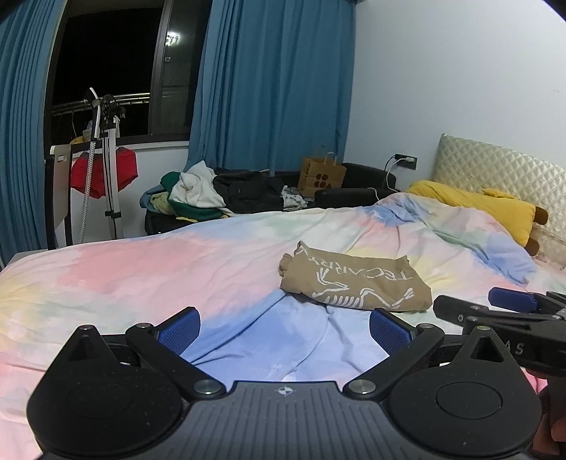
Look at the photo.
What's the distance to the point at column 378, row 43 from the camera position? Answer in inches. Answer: 60.8 in
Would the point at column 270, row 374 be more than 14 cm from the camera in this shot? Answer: yep
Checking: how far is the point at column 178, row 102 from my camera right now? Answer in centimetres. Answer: 156.1 cm
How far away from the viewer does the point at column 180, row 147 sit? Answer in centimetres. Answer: 158.3 cm
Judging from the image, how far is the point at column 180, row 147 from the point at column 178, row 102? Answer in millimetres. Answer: 367 mm
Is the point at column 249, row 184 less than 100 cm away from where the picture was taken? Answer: nope
